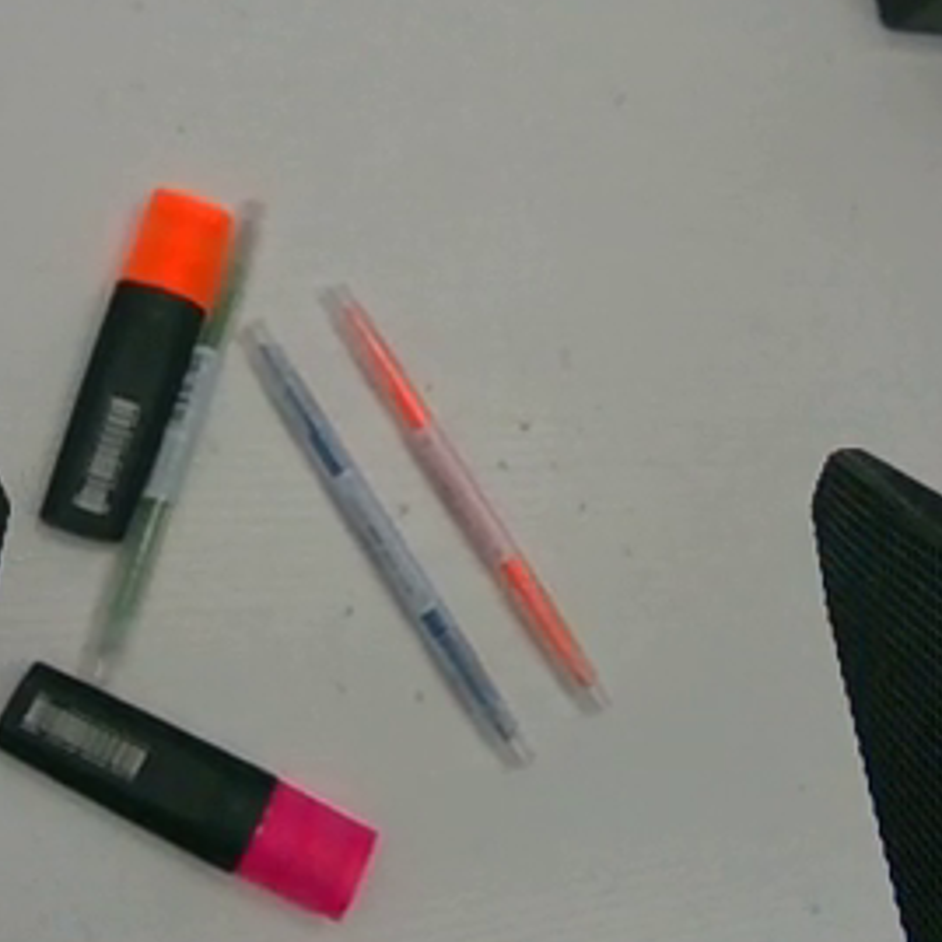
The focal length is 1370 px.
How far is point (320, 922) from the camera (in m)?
0.365
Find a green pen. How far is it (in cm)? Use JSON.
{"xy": [159, 523], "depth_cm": 38.3}
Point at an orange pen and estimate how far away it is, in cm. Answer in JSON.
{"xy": [463, 492], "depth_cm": 41.5}
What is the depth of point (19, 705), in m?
0.347
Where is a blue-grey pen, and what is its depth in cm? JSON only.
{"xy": [393, 548], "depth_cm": 40.0}
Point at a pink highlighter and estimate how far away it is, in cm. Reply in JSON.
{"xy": [183, 789], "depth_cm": 35.0}
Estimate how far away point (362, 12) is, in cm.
46.5
